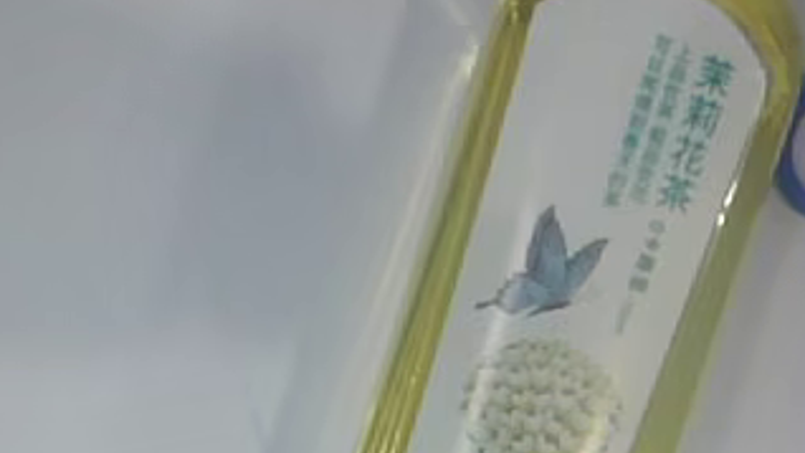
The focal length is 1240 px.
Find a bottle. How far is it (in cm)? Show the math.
Position in the image: (634, 89)
Endpoints: (447, 178), (735, 268)
Size in pixels = √((735 − 447)² + (268 − 178)²) = 302 px
Real size ≈ 5.5 cm
Depth = focal length × real size / size in pixels = 1240 × 5.5 / 302 = 22.6 cm
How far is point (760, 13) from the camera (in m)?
0.222
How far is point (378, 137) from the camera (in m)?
0.277
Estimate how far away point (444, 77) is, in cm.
27.7
